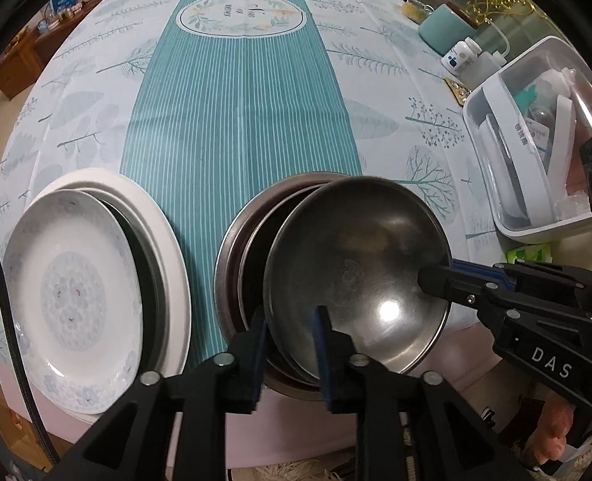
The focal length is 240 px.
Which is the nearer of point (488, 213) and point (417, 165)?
point (417, 165)

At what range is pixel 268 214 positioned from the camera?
0.460 feet

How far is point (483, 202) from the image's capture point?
0.914ft

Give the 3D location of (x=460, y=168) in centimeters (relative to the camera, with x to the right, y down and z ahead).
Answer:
(23.0, -10.4, 27.5)

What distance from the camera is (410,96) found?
0.915 feet

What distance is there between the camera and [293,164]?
21.2 cm

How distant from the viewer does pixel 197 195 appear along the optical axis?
0.615 feet

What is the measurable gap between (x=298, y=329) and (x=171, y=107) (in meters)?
0.233

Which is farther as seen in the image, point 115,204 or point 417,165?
point 417,165

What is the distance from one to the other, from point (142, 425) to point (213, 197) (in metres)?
0.174

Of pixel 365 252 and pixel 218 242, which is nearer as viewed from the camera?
pixel 365 252

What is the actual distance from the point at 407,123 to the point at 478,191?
0.484ft

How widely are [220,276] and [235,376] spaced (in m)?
0.069

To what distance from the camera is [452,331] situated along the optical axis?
225 millimetres

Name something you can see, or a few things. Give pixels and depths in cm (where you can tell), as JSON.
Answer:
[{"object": "pill bottle", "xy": [462, 56]}, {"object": "steel bowl", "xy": [361, 261], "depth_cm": 14.0}, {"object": "floral plate", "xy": [72, 293]}, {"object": "teal container", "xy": [444, 24]}, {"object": "white plastic bin", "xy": [527, 226]}]

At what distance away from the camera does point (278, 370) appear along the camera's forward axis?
0.405ft

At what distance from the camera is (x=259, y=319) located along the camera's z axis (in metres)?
0.106

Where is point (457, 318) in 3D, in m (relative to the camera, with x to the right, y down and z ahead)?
(0.190, 0.088, 0.230)
